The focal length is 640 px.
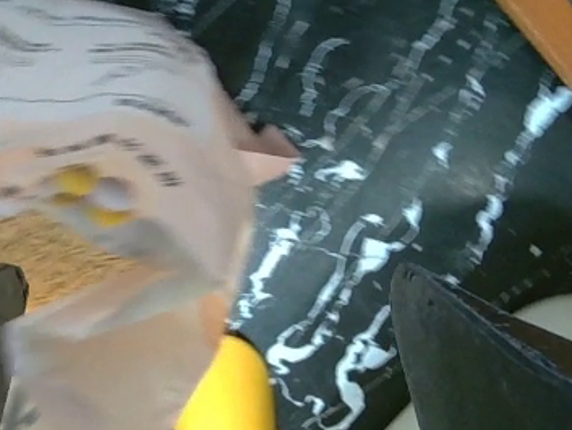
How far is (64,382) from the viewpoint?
0.132 m

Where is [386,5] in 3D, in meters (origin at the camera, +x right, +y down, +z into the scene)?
(0.046, -0.097, 0.300)

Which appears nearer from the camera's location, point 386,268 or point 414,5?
point 414,5

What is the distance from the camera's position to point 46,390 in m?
0.130

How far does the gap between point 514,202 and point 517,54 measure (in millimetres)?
75

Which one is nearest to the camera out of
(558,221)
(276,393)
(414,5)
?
(414,5)

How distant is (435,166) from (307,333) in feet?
0.372

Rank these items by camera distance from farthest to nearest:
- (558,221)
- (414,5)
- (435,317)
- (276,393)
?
(276,393) > (558,221) > (414,5) > (435,317)

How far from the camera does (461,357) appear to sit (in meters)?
0.112

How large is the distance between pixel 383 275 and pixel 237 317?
0.082 metres

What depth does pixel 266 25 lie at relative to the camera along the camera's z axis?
29.8 centimetres

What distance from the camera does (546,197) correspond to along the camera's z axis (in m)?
0.338

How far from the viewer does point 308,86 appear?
31.0cm

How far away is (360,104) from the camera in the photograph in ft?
1.032

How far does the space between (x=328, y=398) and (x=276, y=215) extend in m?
0.117

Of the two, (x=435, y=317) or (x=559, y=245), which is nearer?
(x=435, y=317)

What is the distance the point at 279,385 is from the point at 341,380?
0.035 meters

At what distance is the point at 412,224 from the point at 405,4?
0.110 m

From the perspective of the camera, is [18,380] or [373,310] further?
[373,310]

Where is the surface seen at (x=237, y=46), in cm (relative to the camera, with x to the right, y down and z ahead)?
(-2.3, -8.0, 30.0)

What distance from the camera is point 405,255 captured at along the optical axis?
13.55 inches

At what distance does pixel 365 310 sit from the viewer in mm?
354

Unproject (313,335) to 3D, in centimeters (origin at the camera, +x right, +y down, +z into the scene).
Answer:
(1.5, 6.6, 35.7)
